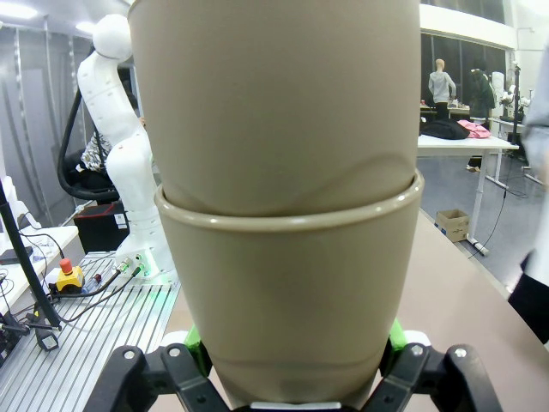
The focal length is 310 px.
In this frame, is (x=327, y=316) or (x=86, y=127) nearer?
(x=327, y=316)

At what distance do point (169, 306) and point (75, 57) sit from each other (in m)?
4.612

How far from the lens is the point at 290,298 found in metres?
0.072

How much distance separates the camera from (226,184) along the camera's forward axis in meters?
0.064

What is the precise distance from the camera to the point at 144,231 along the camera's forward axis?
0.821 metres

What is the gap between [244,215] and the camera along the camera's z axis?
0.216 ft

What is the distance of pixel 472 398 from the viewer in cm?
6.3

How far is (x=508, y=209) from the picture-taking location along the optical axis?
2.762 metres

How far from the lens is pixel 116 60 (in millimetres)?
643

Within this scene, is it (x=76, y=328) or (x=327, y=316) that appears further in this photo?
(x=76, y=328)

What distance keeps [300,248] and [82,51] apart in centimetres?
530.6

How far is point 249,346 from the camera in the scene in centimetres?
8.3

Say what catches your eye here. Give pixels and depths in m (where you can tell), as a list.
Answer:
- ceiling light [17, 11]
- tan-brown cup [283, 293]: 0.071 m

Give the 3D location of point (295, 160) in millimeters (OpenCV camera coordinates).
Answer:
(4, -11, 60)

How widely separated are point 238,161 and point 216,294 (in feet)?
0.117

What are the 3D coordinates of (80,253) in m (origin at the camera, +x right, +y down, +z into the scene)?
(-0.713, 0.134, 0.976)

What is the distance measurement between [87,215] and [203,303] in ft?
7.901

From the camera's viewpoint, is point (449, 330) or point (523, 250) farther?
point (523, 250)
